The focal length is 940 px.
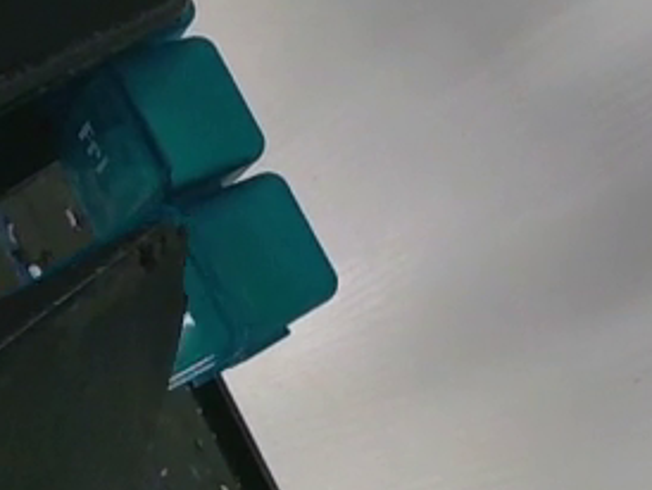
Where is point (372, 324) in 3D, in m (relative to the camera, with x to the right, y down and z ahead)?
(0.016, 0.025, 0.309)

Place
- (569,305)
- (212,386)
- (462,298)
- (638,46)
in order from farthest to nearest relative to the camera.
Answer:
(212,386) > (462,298) > (569,305) > (638,46)

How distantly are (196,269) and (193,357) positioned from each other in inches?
0.59

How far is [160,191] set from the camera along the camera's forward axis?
0.164m

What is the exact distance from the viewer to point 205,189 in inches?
6.62

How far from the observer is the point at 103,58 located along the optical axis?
0.156 metres

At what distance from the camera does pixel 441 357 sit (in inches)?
11.66

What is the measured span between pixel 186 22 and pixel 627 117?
123 mm

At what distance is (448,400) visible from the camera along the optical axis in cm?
29.9

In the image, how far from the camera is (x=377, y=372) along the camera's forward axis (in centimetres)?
31.4

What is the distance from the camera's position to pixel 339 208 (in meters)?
0.304

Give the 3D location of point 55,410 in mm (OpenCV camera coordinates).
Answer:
(-30, 18, 111)

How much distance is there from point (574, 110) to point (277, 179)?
10.7 centimetres

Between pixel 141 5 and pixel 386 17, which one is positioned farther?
pixel 386 17

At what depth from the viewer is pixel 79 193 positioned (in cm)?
18.5

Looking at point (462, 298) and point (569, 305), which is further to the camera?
point (462, 298)

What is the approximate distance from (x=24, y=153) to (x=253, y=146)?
5.0 cm

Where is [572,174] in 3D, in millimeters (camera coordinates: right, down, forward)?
(68, -19, 250)

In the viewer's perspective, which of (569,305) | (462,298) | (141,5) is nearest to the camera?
(141,5)

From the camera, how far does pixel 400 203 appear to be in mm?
288

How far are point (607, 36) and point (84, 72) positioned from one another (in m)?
0.138

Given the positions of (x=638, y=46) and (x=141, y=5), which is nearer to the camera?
(x=141, y=5)

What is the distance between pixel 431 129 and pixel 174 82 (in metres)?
0.123
